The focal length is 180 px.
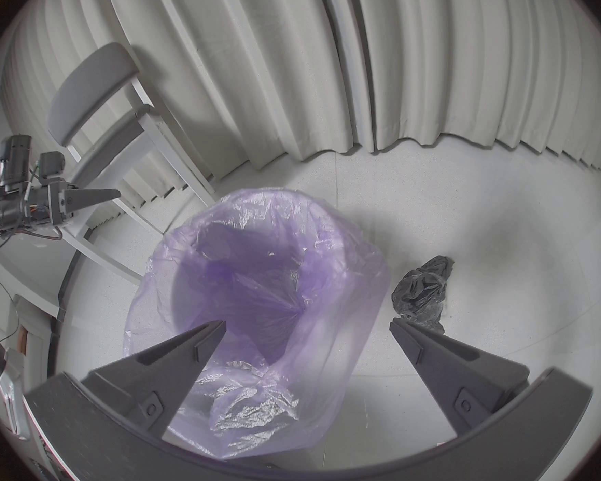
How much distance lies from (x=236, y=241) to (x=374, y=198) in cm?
40.4

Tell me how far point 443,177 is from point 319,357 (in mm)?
622

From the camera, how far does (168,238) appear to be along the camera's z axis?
212 mm

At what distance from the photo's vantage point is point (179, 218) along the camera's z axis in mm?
760

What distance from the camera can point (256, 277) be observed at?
306 mm

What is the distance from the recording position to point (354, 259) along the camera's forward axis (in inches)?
6.09

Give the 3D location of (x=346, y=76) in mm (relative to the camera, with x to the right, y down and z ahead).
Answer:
(142, -510, 408)

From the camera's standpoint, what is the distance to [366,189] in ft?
1.669

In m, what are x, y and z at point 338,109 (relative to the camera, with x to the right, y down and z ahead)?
(0.124, -0.427, 0.481)

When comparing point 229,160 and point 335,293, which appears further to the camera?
point 229,160

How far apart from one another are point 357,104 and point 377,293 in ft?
1.947

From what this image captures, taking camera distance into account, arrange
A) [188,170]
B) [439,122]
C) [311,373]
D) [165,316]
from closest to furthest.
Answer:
1. [311,373]
2. [165,316]
3. [188,170]
4. [439,122]

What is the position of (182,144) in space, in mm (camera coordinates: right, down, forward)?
(-508, -406, 610)

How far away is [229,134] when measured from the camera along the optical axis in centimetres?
68.5

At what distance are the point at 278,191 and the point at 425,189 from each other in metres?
0.465

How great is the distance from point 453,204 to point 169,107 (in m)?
1.029

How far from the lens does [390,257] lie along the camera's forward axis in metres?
0.377

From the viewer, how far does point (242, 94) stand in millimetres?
499

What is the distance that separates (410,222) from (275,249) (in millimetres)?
354

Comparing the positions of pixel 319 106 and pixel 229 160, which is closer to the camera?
pixel 319 106

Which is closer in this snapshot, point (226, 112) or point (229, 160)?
point (226, 112)

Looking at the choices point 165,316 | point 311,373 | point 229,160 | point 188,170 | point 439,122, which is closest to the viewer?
point 311,373

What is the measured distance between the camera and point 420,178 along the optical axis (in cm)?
47.0
